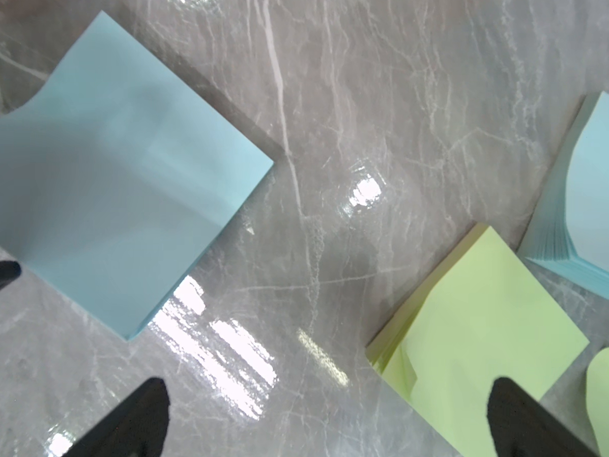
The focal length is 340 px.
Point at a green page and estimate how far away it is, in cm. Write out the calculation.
Position in the image: (483, 327)
Endpoints: (427, 421), (547, 293)
Apparent size = sqrt((547 - 427)^2 + (421 - 293)^2) = 175 px
Actual size: about 7.6 cm
Distance = focal length * actual size / apparent size = 340 * 7.6 / 175 = 14.8 cm
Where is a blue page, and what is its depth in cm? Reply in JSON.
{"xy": [103, 181], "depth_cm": 12.1}
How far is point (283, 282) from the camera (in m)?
0.148
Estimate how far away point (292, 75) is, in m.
0.140
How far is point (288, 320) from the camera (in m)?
0.150
